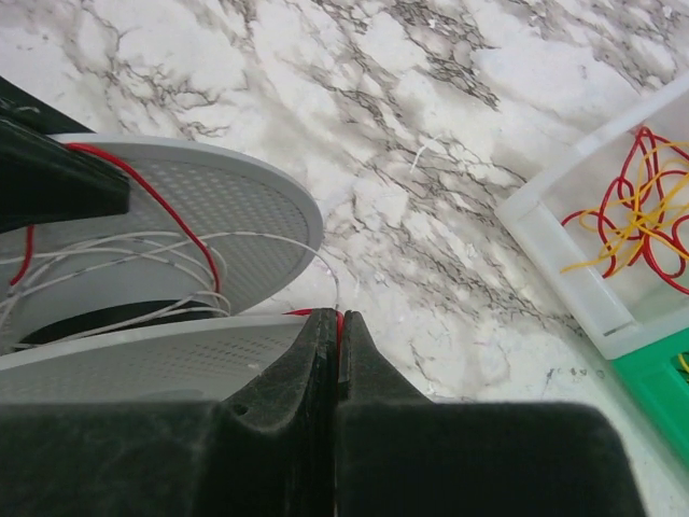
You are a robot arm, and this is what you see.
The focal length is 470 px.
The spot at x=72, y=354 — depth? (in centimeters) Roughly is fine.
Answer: 12 centimeters
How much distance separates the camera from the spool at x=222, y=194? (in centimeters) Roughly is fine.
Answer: 18 centimeters
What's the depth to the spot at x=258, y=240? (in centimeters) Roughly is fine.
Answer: 21 centimeters
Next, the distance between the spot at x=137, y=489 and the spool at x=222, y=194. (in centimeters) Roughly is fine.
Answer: 15 centimeters
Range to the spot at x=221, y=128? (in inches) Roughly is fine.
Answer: 14 inches
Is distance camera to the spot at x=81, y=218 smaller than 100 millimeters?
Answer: nope
